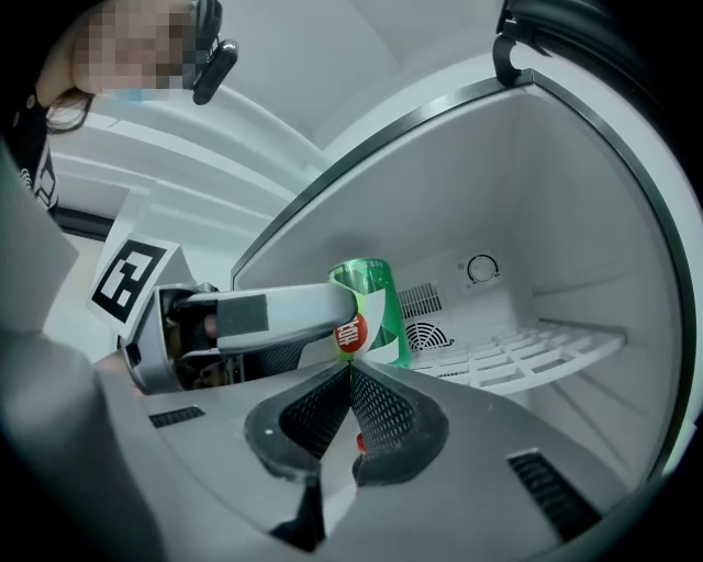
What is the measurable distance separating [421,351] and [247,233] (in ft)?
3.378

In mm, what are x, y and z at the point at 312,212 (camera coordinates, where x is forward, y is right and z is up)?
(129, -32, 57)

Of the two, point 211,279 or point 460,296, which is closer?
point 460,296

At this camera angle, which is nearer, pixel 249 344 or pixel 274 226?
pixel 249 344

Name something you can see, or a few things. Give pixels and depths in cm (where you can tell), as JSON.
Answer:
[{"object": "can", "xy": [367, 308], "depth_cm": 12.2}, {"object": "white wire shelf", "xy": [526, 356]}, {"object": "fan vent", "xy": [424, 336], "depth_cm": 24.5}, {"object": "thermostat dial", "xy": [481, 270], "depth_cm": 21.1}]

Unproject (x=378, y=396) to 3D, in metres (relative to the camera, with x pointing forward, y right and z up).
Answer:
(0.074, 0.014, -0.059)

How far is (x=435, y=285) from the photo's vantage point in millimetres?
251

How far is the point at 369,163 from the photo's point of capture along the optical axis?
97 millimetres

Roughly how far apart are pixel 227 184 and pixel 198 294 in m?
1.068

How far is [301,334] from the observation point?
0.081 m

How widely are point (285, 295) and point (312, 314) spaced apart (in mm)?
18

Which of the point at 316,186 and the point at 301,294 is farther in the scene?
the point at 316,186

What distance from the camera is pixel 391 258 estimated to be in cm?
24.1

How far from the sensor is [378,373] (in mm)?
85

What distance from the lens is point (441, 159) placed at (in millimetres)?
92

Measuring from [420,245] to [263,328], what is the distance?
20.6cm

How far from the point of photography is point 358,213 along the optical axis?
13.8 centimetres

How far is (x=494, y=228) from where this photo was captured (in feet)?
0.604
